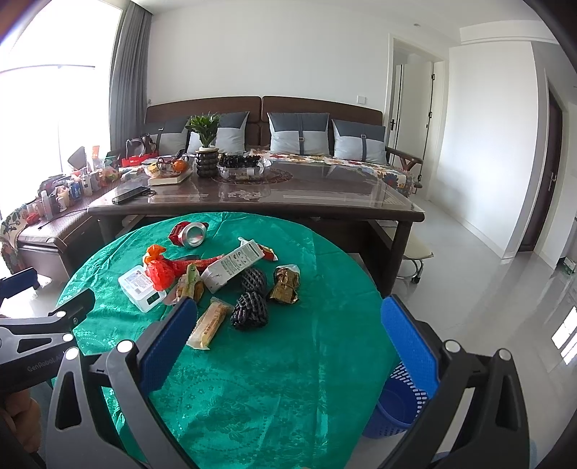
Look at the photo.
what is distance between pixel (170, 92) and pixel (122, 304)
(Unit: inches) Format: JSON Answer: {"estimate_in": 96.9}
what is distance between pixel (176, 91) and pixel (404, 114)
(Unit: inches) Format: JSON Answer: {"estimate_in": 124.7}
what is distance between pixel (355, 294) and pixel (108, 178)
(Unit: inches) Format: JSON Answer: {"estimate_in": 63.3}
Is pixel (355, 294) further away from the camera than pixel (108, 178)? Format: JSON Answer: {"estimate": false}
